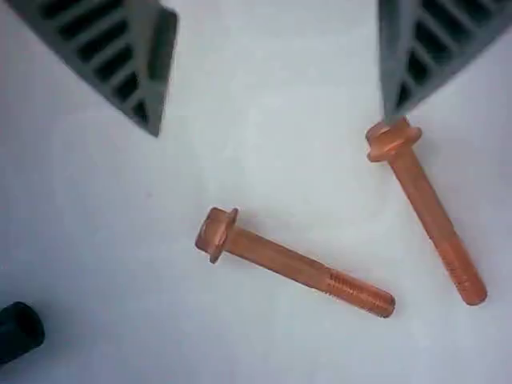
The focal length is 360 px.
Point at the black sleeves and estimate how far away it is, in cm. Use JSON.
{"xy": [16, 331], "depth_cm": 24.0}
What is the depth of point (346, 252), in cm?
26.6
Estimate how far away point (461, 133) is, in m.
0.281
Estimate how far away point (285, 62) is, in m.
0.287
